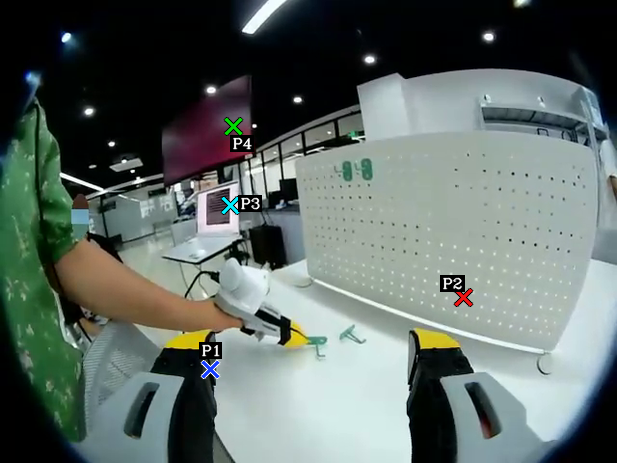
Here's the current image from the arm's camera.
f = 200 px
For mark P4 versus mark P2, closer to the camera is mark P2.
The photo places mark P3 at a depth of 82.7 centimetres.
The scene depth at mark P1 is 7.5 centimetres.
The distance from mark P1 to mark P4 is 76.1 centimetres.
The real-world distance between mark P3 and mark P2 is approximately 86.6 centimetres.
